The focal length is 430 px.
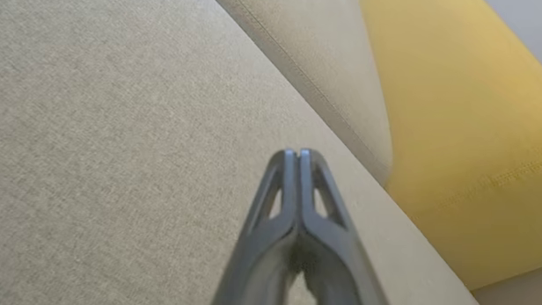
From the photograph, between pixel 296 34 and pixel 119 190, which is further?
pixel 296 34

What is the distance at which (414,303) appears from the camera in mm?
422

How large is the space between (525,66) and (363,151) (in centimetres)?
43.9

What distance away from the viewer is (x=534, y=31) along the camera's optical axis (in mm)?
1346

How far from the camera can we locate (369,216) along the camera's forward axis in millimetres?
447

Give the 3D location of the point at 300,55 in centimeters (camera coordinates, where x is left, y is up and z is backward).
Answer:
(-4.6, 15.0, -65.9)

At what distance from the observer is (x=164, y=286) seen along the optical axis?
0.691 ft

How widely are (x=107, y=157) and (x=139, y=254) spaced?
5.0cm

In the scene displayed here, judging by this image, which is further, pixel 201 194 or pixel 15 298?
pixel 201 194

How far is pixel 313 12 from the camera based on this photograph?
29.13 inches

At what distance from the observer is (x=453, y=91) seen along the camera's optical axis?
3.004 ft

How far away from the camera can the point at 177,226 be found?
9.14 inches

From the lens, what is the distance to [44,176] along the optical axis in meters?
0.187

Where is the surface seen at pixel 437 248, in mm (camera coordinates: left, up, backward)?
(-325, -187, -834)

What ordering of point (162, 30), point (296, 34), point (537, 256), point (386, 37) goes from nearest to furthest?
point (162, 30) < point (296, 34) < point (537, 256) < point (386, 37)

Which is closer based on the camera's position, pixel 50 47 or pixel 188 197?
pixel 50 47

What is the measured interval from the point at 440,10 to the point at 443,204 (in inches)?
25.73

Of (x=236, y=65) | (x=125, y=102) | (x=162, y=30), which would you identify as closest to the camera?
(x=125, y=102)

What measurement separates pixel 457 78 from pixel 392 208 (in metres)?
0.534

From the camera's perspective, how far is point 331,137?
1.598 ft

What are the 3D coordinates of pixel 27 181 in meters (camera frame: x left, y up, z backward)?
(0.099, -0.012, -0.181)

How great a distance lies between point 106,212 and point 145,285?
1.49 inches

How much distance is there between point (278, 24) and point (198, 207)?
1.477ft
